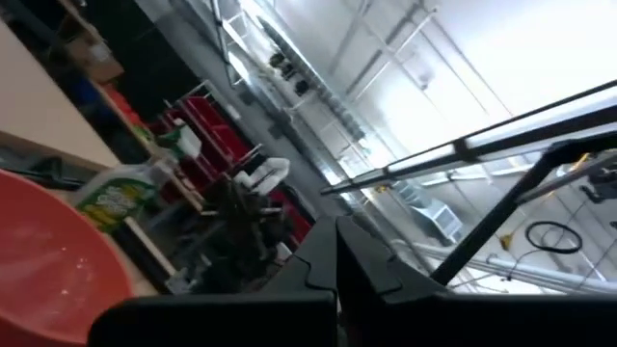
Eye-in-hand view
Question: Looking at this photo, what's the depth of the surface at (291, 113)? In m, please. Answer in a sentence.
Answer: The surface at (291, 113) sits about 4.73 m away.

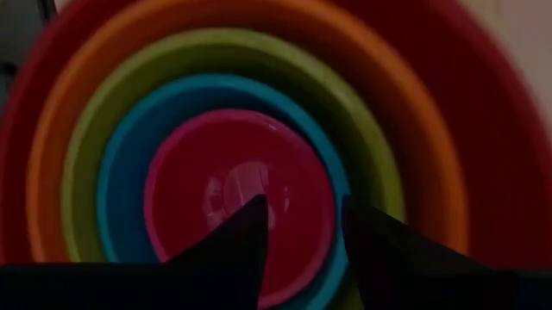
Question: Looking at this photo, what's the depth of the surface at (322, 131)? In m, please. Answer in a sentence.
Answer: The surface at (322, 131) sits about 0.12 m away.

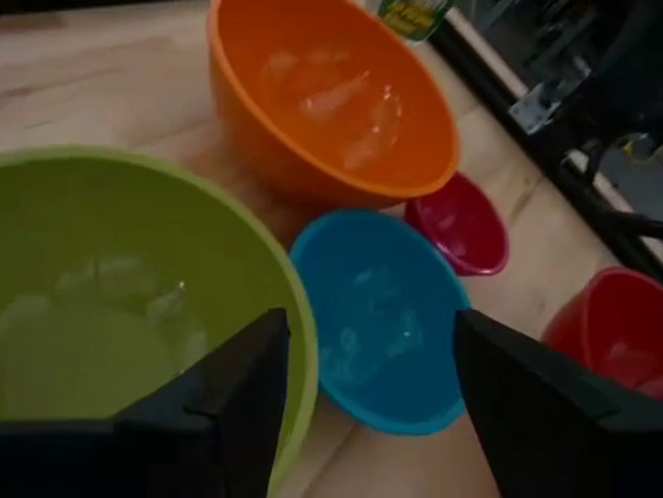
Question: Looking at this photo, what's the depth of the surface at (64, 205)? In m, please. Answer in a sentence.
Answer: The surface at (64, 205) sits about 0.24 m away.

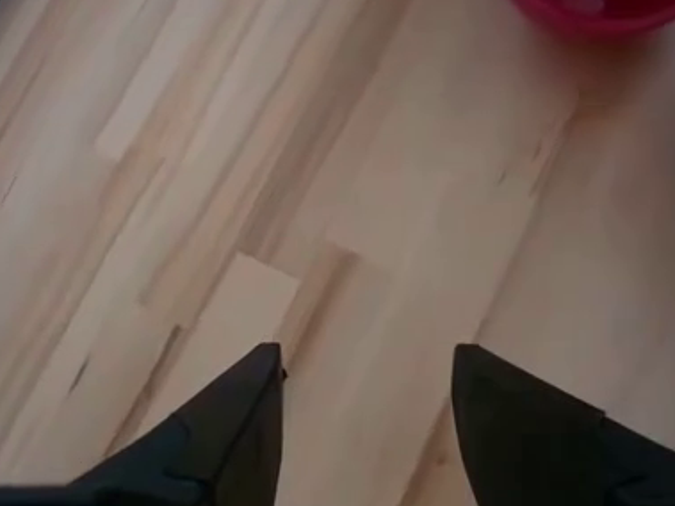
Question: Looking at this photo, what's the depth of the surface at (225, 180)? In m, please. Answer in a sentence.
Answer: The surface at (225, 180) sits about 0.34 m away.

